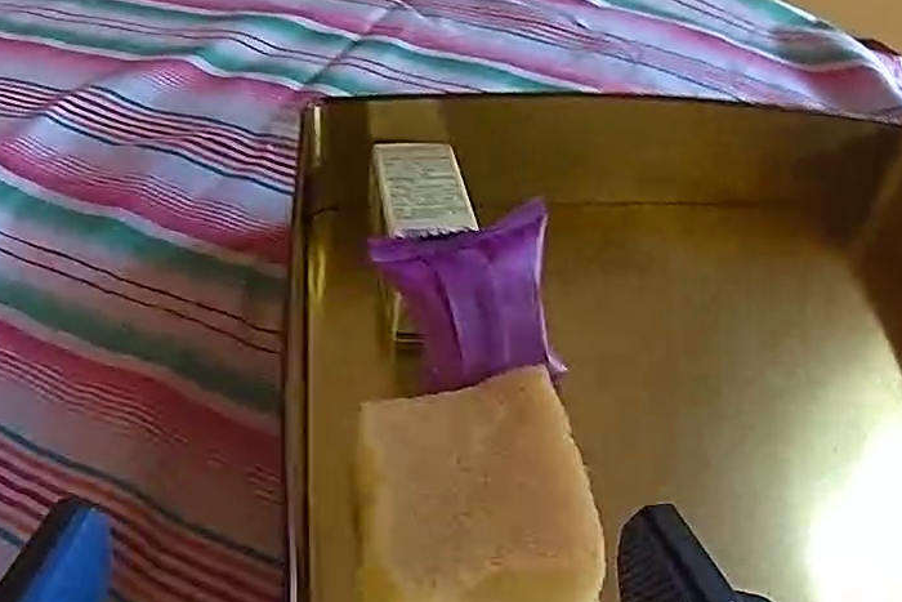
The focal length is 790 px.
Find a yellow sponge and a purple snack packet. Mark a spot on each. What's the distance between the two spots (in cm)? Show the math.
Yellow sponge: pixel (478, 511), depth ~ 17.6 cm
Purple snack packet: pixel (470, 284), depth ~ 21.3 cm
Gap across the image ~ 5.3 cm
Depth gap = 21.3 - 17.6 = 3.7 cm
Distance = sqrt(gap across the image**2 + depth gap**2) = sqrt(5.3**2 + 3.7**2) = 6.5 cm
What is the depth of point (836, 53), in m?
0.412
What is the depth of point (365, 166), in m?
0.292
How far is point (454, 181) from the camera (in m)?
0.276
